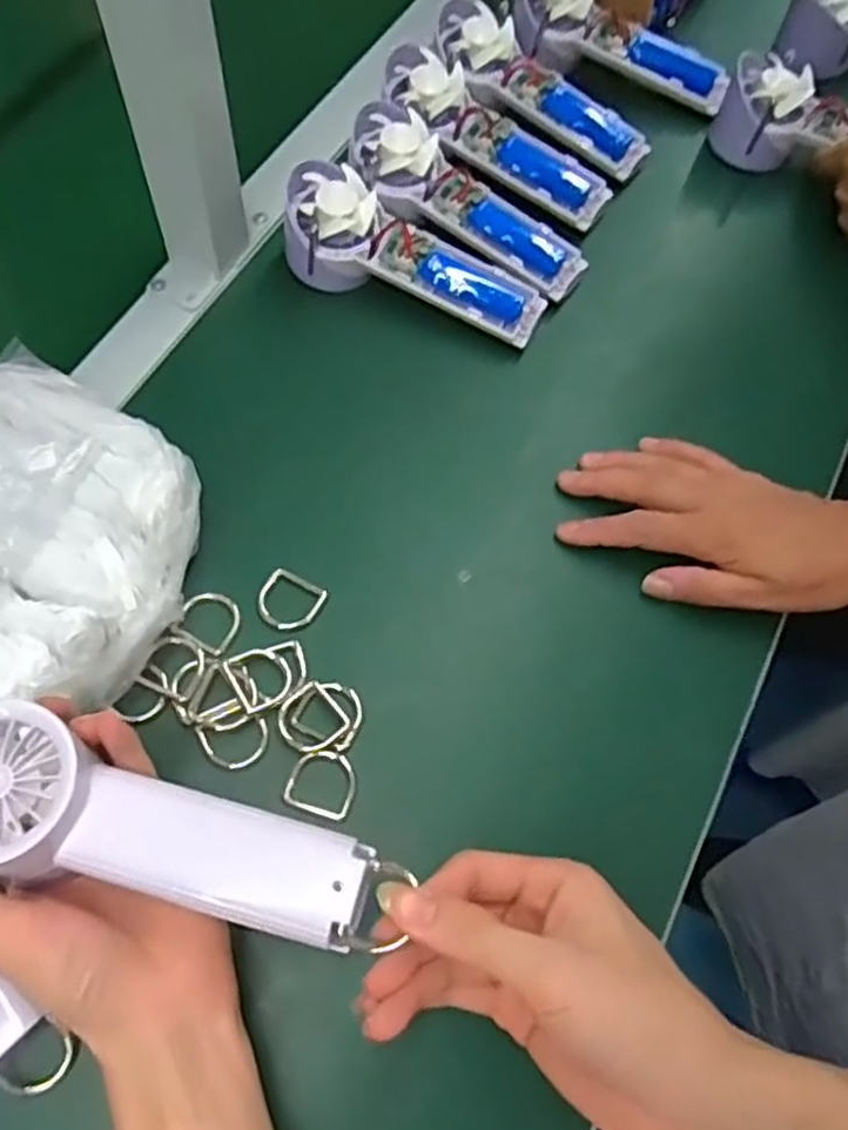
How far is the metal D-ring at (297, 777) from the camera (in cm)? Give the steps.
Endpoints: (290, 773), (355, 795)
Physical span ≈ 3.3 cm
Span in the image = sqrt((355 - 290)^2 + (795 - 773)^2) = 69 px
Focal length ≈ 800 px
Depth = focal length * physical span / span in the image = 800 * 3.3 / 69 = 38.3 cm
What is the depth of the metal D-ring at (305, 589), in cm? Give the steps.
Endpoints: (260, 588), (317, 616)
Physical span ≈ 3.5 cm
Span in the image = sqrt((317 - 260)^2 + (616 - 588)^2) = 64 px
Depth = focal length * physical span / span in the image = 800 * 3.5 / 64 = 43.8 cm
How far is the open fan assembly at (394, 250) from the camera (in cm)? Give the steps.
Endpoints: (286, 188), (525, 348)
Physical span ≈ 18.6 cm
Span in the image = sqrt((525 - 286)^2 + (348 - 188)^2) = 288 px
Depth = focal length * physical span / span in the image = 800 * 18.6 / 288 = 51.7 cm
